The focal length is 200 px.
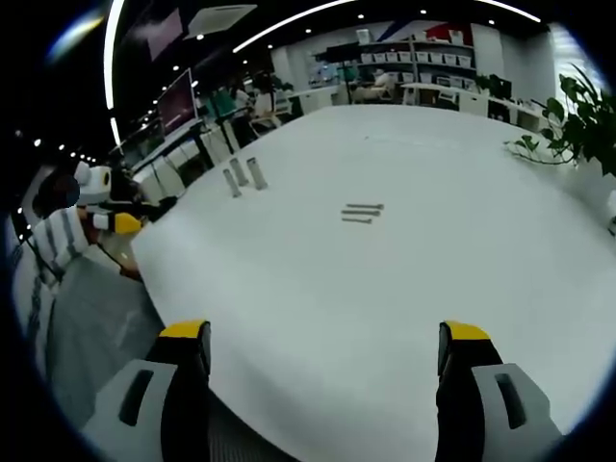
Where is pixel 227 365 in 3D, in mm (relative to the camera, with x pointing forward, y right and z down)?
(153, -87, 126)

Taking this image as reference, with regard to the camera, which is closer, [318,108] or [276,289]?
[276,289]

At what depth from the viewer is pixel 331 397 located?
0.12 meters

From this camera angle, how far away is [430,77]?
3.08m

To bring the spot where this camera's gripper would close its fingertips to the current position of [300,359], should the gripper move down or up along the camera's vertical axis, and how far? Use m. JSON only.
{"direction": "down", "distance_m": 0.045}

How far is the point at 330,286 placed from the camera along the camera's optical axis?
0.20 m

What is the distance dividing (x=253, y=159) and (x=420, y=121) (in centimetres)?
56.7

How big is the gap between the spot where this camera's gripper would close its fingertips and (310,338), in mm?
50

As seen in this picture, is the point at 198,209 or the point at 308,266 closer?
the point at 308,266

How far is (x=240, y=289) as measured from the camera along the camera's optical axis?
221 mm

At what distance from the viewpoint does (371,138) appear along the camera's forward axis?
486 millimetres

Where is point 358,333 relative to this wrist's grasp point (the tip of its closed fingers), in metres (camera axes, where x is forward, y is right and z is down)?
(0.033, 0.031, 0.023)

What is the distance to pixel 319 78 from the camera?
12.559 feet

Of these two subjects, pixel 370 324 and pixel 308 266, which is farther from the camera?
pixel 308 266

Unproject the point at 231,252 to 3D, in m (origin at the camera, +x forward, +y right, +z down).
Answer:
(0.272, -0.123, 0.025)

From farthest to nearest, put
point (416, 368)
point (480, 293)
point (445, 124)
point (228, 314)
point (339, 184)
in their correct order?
1. point (445, 124)
2. point (339, 184)
3. point (228, 314)
4. point (480, 293)
5. point (416, 368)

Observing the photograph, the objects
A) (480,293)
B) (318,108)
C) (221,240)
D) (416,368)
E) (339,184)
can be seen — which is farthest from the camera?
(318,108)

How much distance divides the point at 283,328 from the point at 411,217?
20.1 centimetres

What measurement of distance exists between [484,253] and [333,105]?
401.0cm

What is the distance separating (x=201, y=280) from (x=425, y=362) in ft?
0.91

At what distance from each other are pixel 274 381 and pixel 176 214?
1.545ft

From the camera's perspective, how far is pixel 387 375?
0.12 meters

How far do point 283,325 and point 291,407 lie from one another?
80 mm

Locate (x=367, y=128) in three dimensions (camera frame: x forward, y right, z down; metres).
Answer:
(0.557, 0.152, -0.328)

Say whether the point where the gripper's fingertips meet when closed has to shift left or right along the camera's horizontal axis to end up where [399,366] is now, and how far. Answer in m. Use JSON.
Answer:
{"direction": "right", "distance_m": 0.061}

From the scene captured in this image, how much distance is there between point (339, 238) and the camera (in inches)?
9.70

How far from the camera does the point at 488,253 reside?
17.3cm
